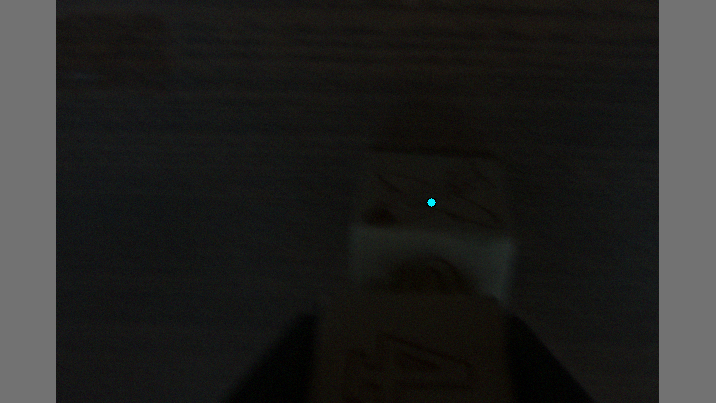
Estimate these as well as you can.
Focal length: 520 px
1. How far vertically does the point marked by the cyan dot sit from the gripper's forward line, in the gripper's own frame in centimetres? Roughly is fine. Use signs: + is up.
2
